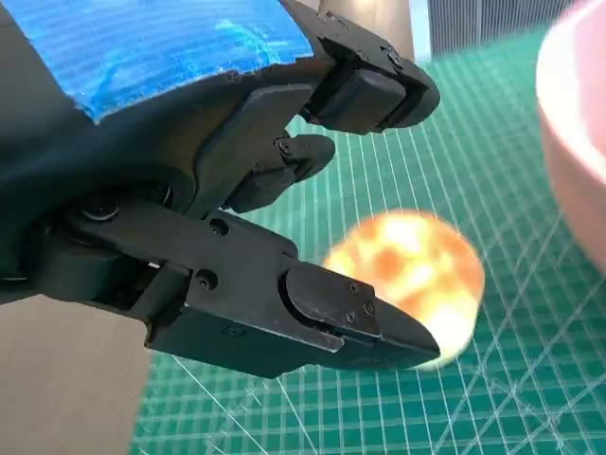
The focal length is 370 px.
camera range to the spot at pixel x=170, y=398	20.6 cm
far object the spot at pixel x=464, y=426 vs the spot at pixel x=492, y=227	The spot at pixel x=492, y=227
the spot at pixel x=472, y=414 range from camera	15.7 cm
dist the spot at pixel x=555, y=370 to the spot at pixel x=466, y=359	3.5 cm
depth to the spot at pixel x=555, y=370	15.8 cm
lens-to-spot at pixel x=87, y=409 distance	22.0 cm
the spot at pixel x=466, y=359 depth from viewpoint	17.0 cm
